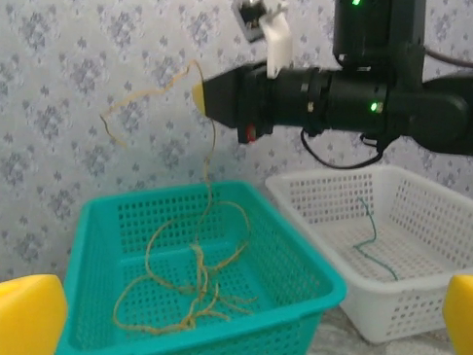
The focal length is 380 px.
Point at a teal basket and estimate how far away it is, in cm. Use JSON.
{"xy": [204, 352], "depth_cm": 31.9}
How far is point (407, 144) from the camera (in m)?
0.76
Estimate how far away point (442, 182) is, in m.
0.81
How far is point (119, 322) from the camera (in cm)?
46.2
